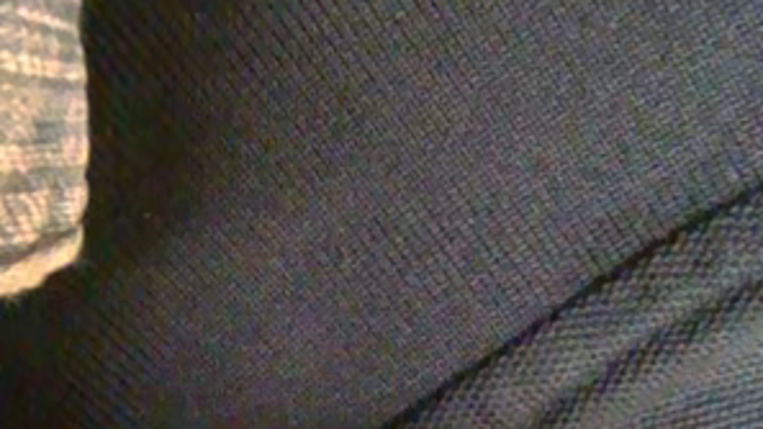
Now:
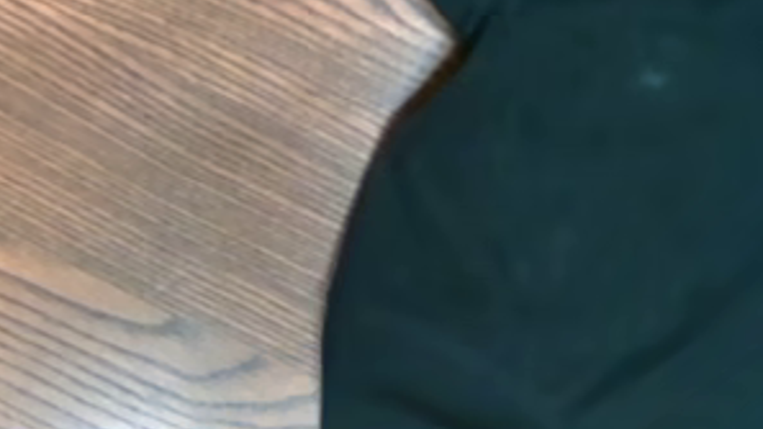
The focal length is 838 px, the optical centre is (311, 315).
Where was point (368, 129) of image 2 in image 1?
out of view
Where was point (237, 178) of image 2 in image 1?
out of view
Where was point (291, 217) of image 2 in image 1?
out of view
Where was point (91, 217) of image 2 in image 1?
out of view
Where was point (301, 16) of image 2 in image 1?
out of view
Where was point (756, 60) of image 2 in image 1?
out of view
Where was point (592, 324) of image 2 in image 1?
out of view
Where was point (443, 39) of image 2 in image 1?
out of view
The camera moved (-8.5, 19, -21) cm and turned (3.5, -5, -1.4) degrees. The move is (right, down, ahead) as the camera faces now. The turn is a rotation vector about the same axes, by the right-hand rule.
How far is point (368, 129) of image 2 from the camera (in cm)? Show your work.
Same point in image 1: out of view, so can't triangulate
Depth ≈ 32.9 cm
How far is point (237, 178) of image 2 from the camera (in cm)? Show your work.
Same point in image 1: out of view, so can't triangulate
Depth ≈ 33.7 cm
